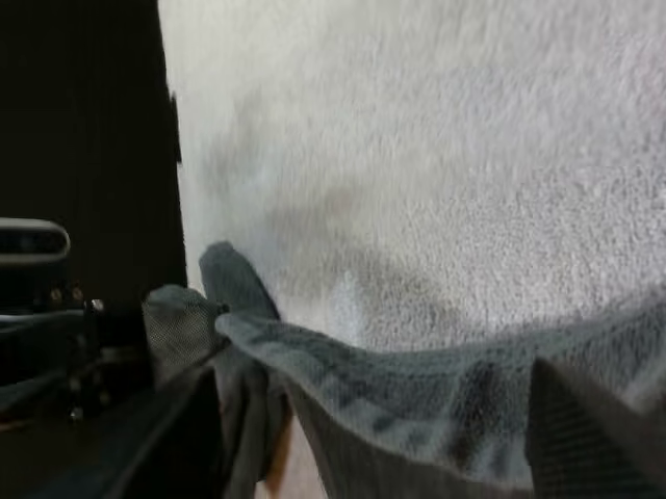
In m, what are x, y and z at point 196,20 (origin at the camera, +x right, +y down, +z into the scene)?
(-0.123, -0.203, 0.542)

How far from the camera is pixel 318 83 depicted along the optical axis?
15.26 inches

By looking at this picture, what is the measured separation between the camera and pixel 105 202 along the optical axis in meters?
0.629

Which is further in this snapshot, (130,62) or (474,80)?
(130,62)

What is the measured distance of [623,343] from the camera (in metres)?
0.217

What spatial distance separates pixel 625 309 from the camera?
23.0cm

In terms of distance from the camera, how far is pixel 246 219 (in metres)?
0.517

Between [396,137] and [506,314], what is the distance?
0.360 ft

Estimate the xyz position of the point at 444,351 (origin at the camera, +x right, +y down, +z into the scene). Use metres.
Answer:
(0.052, 0.046, 0.315)

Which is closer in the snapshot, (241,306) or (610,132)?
(610,132)

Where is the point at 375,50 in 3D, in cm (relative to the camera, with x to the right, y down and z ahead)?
(1.8, -11.0, 33.4)

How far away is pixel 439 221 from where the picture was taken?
0.310 meters

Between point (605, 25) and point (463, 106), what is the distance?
7.5 cm

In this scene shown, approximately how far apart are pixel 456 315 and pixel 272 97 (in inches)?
8.73

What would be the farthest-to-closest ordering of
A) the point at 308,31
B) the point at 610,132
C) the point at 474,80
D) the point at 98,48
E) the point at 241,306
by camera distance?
the point at 98,48 > the point at 241,306 > the point at 308,31 > the point at 474,80 > the point at 610,132

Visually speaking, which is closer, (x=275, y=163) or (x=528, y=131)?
(x=528, y=131)

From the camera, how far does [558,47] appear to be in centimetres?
23.8

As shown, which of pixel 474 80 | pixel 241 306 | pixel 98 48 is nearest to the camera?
pixel 474 80

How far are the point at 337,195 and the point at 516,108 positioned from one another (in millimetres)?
151

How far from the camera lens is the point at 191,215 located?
2.071 ft

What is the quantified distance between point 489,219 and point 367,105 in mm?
107

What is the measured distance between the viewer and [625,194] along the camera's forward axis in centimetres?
22.3
